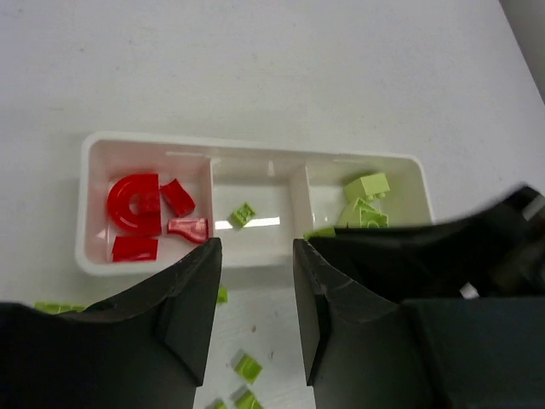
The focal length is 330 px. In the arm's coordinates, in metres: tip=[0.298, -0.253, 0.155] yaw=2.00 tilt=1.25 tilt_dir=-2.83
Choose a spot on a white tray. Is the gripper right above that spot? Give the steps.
White tray: pixel (255, 192)
Where the gripper would land: (208, 284)
Gap right in the picture ≈ 0.039 m
Gap up in the picture ≈ 0.087 m
Picture right, in the arm's axes = (cos(yaw), sin(yaw)) = (cos(2.00), sin(2.00)) = (-0.416, 0.909)
Picture up, in the arm's axes = (-sin(yaw), cos(yaw)) = (-0.909, -0.416)
Move = gap right · picture right + gap up · picture up = 0.039 · (-0.416, 0.909) + 0.087 · (-0.909, -0.416) = (-0.095, -0.001) m
New position = tip + move = (0.298, -0.253) + (-0.095, -0.001) = (0.203, -0.254) m
Length of the move = √((-0.095)² + (-0.001)²) = 0.095 m
Lined up (within 0.02 m)? 0.095 ≥ 0.02, so no
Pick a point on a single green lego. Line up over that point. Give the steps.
Single green lego: pixel (244, 214)
Where the gripper would land: (208, 284)
Gap right in the picture ≈ 0.027 m
Gap up in the picture ≈ 0.060 m
Picture right, in the arm's axes = (cos(yaw), sin(yaw)) = (cos(2.00), sin(2.00)) = (-0.416, 0.909)
Picture up, in the arm's axes = (-sin(yaw), cos(yaw)) = (-0.909, -0.416)
Move = gap right · picture right + gap up · picture up = 0.027 · (-0.416, 0.909) + 0.060 · (-0.909, -0.416) = (-0.066, 0.000) m
New position = tip + move = (0.298, -0.253) + (-0.066, 0.000) = (0.232, -0.253) m
Length of the move = √((-0.066)² + 0.000²) = 0.066 m
Lined up to begin with (within 0.02 m)? 0.066 ≥ 0.02, so no
